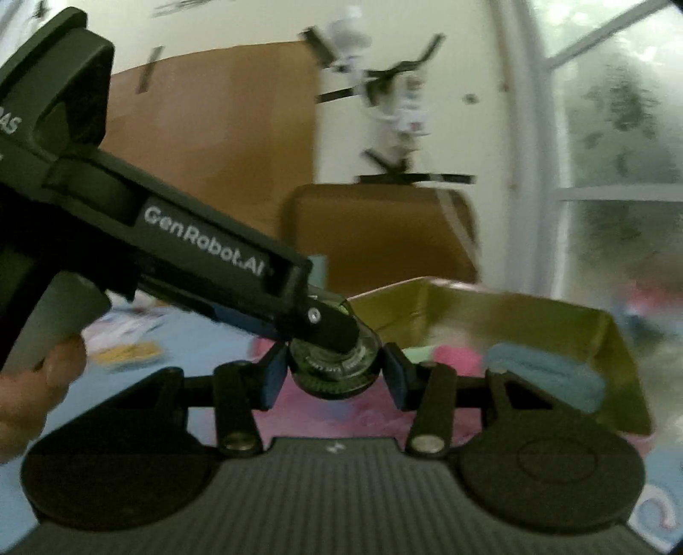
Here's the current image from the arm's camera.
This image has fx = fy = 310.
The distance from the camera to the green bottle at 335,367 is 0.126 metres.
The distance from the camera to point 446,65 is 0.533 metres.
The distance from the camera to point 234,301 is 0.087 metres.
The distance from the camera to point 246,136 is 0.552 metres.
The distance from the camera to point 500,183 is 0.574 metres.
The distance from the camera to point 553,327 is 0.364 metres.
